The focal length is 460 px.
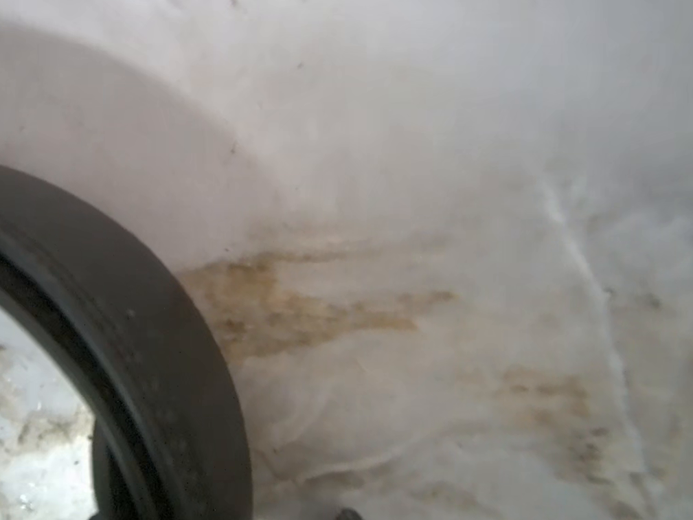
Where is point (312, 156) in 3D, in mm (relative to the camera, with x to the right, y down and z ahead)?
(-7, -18, 89)

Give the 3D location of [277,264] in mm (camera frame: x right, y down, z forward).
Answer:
(-14, 1, 91)

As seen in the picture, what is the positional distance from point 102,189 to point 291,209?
40mm

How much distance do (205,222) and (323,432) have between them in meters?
0.05

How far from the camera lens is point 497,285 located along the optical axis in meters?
0.09

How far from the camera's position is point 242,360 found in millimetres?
93

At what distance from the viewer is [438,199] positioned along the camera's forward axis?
91mm

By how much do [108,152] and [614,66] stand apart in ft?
0.30

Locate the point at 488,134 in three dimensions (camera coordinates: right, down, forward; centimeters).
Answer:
(2.3, -2.0, 9.0)

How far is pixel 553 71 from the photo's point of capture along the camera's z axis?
0.09 meters

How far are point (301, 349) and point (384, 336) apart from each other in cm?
1.6

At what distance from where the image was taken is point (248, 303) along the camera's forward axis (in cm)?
9.1

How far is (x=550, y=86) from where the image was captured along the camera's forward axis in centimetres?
9.0

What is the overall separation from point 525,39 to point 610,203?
3.0 centimetres

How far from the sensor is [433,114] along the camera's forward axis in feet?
0.29

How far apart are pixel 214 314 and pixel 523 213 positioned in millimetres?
59

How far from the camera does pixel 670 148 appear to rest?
0.302ft

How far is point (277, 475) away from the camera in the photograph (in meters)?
0.10
